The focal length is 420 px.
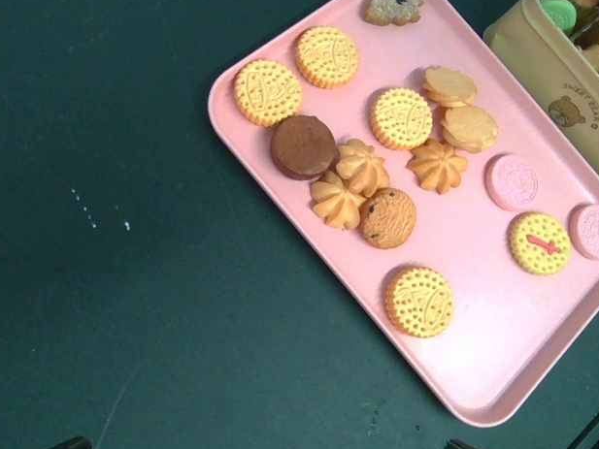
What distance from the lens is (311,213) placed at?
29.4cm

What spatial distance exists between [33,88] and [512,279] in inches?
14.28

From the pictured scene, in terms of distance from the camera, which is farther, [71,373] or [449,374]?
[449,374]

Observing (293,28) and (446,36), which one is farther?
(446,36)

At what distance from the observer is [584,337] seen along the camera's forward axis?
0.332 metres

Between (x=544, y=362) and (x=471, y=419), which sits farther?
(x=544, y=362)

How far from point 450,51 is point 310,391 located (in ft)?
0.930

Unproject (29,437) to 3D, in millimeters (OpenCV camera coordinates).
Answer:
(-156, 124, 229)

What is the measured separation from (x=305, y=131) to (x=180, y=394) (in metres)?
0.188

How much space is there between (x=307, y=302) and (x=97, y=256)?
0.139 meters

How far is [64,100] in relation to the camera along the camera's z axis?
27.0cm

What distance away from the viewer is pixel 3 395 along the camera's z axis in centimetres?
23.0

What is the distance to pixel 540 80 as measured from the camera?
1.130 ft

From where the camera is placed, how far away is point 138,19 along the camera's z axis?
29.3 cm

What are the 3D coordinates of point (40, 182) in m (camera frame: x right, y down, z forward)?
(-0.165, -0.027, 0.256)

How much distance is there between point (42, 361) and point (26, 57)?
0.650ft

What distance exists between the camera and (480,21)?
367mm

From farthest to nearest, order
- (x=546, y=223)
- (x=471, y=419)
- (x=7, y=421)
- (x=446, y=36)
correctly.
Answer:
1. (x=446, y=36)
2. (x=546, y=223)
3. (x=471, y=419)
4. (x=7, y=421)

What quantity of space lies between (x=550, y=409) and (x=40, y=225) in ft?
1.222

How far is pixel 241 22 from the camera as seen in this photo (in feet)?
1.025

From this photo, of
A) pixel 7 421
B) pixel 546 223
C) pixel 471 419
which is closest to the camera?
pixel 7 421

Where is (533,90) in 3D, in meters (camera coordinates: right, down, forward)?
(0.186, -0.107, 0.352)

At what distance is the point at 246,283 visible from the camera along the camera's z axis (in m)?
0.276
